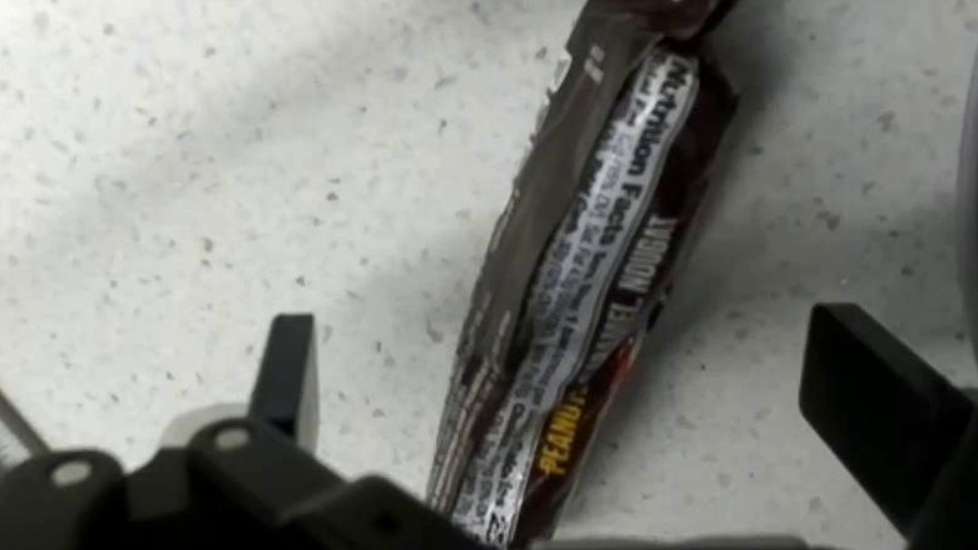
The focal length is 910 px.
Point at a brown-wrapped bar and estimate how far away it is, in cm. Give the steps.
Position in the image: (595, 225)
Edges: (506, 210), (672, 275)
Apparent span = sqrt((672 - 506)^2 + (275 - 210)^2) = 178 px
Actual span: about 3.1 cm
Depth = focal length * actual span / apparent span = 910 * 3.1 / 178 = 15.8 cm
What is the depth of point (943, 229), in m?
0.17
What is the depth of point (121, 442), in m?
0.23
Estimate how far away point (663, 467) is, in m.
0.20
